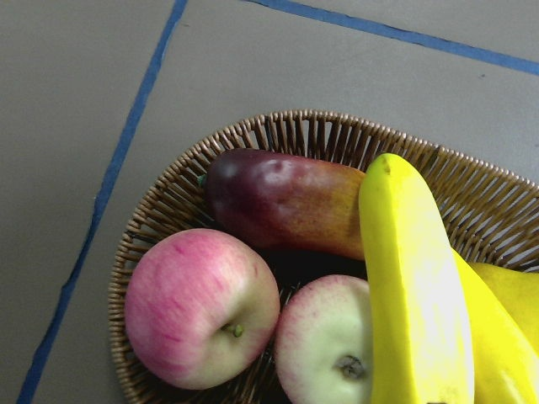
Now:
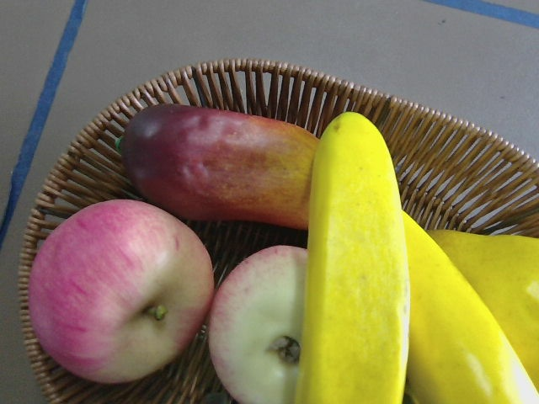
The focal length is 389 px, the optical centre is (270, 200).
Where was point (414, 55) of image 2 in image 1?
[456, 106]
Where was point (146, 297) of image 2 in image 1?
[229, 316]
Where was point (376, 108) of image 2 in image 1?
[424, 155]
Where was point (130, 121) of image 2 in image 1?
[212, 162]
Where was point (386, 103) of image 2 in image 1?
[435, 152]
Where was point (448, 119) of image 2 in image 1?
[490, 167]
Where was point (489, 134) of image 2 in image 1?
[527, 182]
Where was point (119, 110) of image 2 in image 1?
[200, 151]
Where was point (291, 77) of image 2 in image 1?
[350, 126]
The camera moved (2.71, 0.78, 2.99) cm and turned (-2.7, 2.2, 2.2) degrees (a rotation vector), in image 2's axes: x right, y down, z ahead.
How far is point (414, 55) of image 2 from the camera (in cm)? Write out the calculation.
Match in image 1: (456, 106)
Lens distortion: small
Without the rotation = (456, 106) rotated by (2.7, -2.2, -2.2) degrees = (436, 81)
Shift in y = 81 - 55 = 26 px
Pixels from centre = 81 - 200 = -119 px
Depth = (focal length * move down - pixels from centre * move ahead) / shift = (389 * 0.78 - (-119) * 2.99) / 26 = (303.42 - (-355.81)) / 26 = 659.23 / 26 = 25.4 cm
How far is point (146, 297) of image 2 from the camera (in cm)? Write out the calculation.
Match in image 1: (229, 316)
Lens distortion: small
Without the rotation = (229, 316) rotated by (2.7, -2.2, -2.2) degrees = (219, 299)
Shift in x = 219 - 146 = 73 px
Pixels from centre = 219 - 270 = -51 px
Depth = (focal length * move right - pixels from centre * move ahead) / shift = (389 * 2.71 - (-51) * 2.99) / 73 = (1054.19 - (-152.49)) / 73 = 1206.68 / 73 = 16.5 cm
